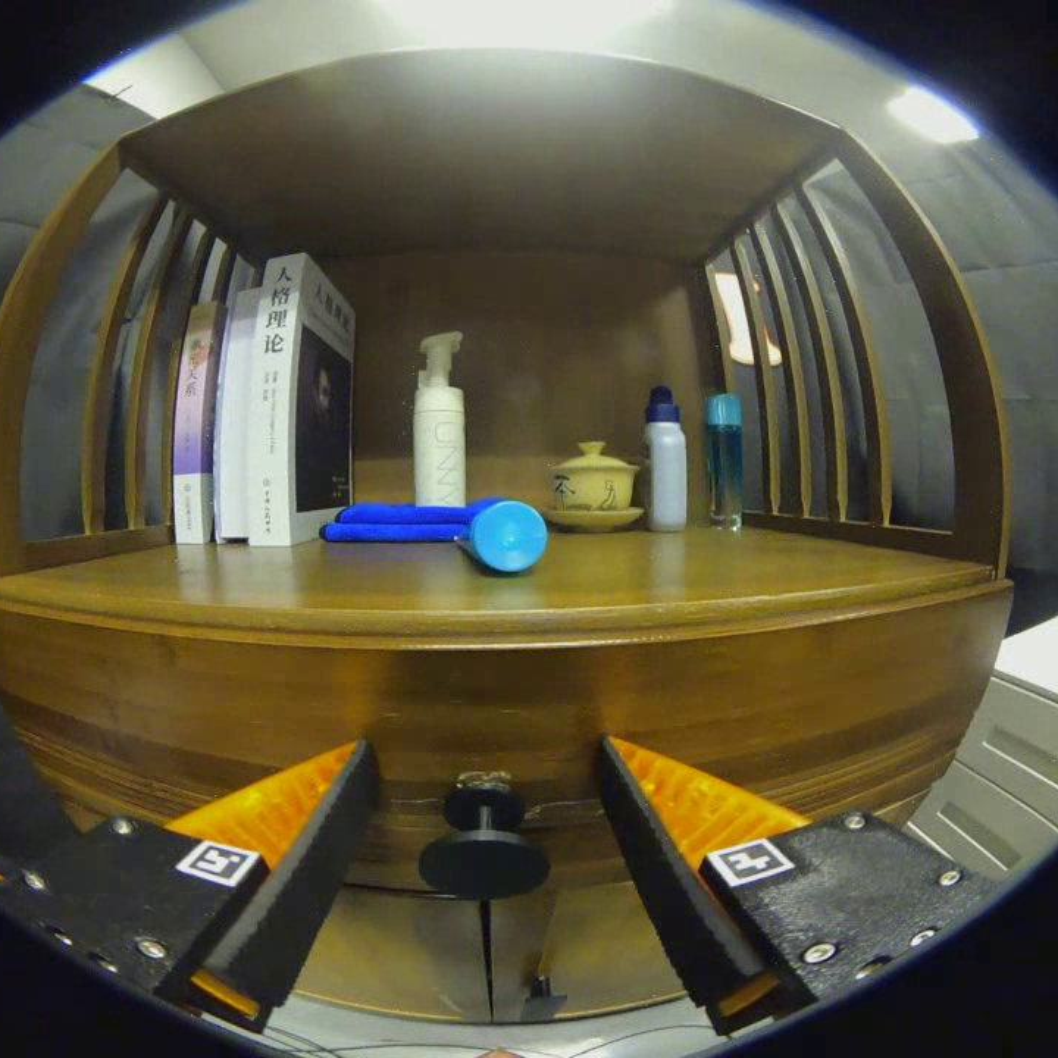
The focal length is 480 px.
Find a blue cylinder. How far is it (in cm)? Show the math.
Position in the image: (507, 535)
Edge pixels: (470, 521), (542, 553)
Apparent size = √((542 − 470)² + (553 − 521)²) = 79 px
Actual size ≈ 3.6 cm
Distance from the camera = focal length × actual size ÷ apparent size = 480 × 3.6 ÷ 79 = 21.9 cm
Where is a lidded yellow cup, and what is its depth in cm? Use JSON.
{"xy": [594, 485], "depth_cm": 38.0}
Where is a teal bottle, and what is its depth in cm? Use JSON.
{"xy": [725, 459], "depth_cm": 40.9}
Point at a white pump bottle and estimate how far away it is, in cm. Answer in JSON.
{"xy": [438, 426], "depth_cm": 38.7}
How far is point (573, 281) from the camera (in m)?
0.464
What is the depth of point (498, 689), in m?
0.143
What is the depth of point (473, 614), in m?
0.148
